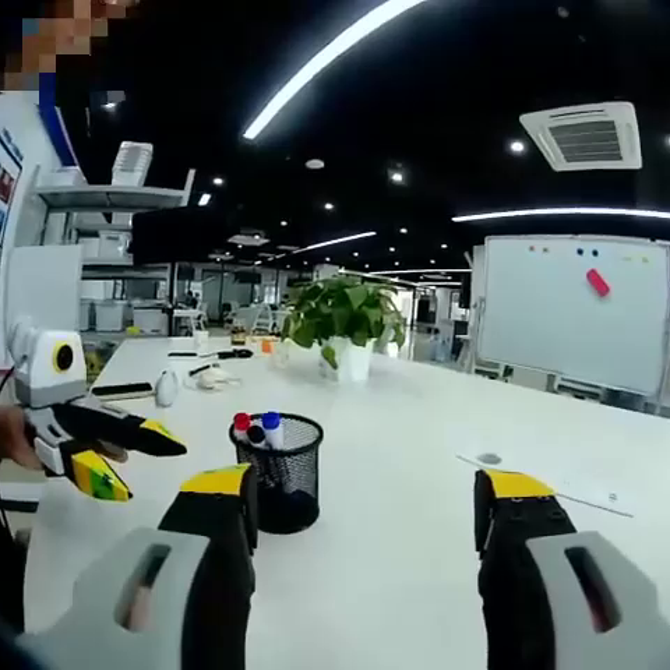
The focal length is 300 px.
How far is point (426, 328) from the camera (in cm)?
509.5
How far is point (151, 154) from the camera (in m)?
1.801
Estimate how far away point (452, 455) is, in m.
0.425
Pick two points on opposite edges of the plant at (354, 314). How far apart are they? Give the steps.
Physical size ≈ 31.1 cm
Edges: (289, 338), (392, 301)
Apparent size = √((392 − 289)² + (338 − 301)²) = 109 px
